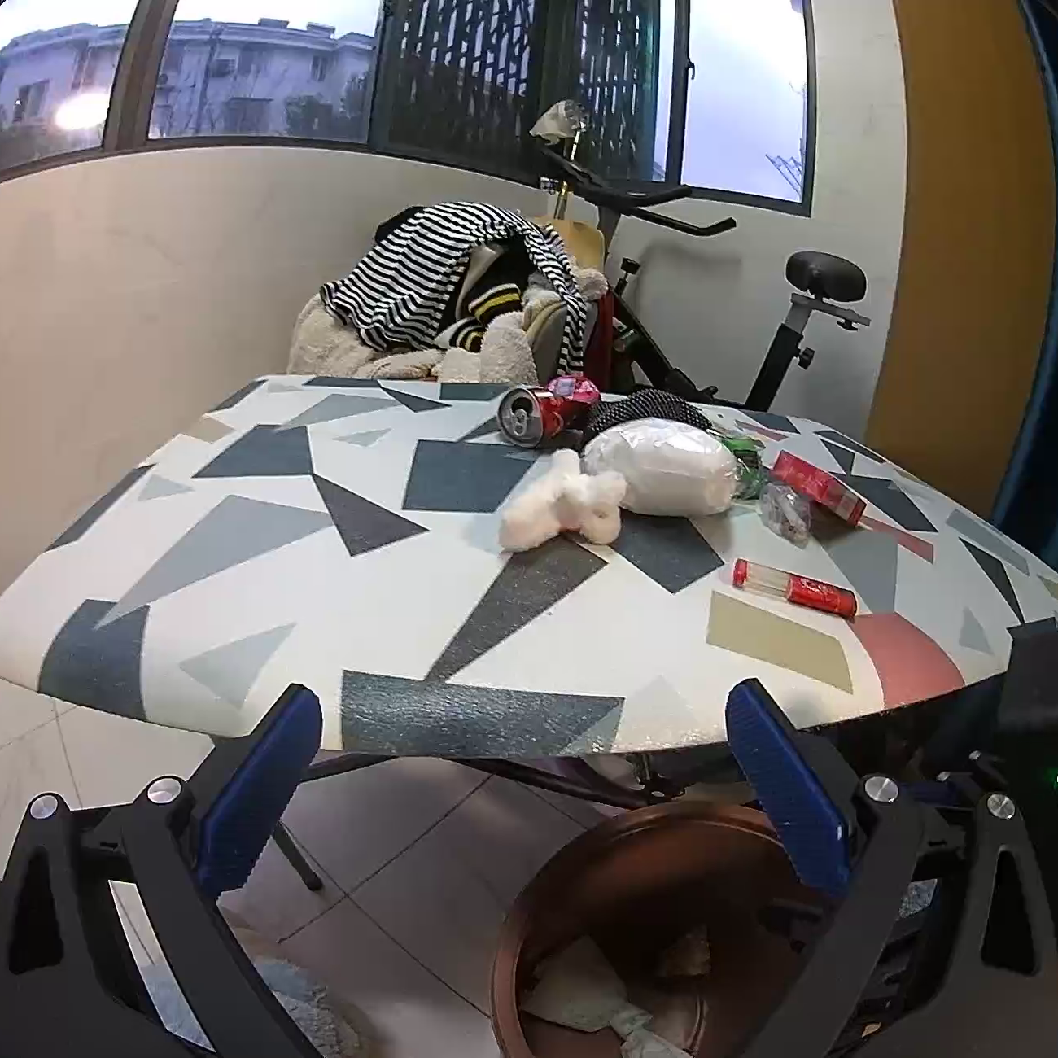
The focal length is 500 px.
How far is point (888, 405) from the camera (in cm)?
66.8
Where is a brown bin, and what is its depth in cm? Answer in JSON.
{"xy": [661, 872], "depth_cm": 33.8}
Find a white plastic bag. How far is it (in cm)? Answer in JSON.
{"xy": [679, 468], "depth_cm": 30.3}
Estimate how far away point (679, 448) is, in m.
0.305
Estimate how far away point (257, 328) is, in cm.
95.2
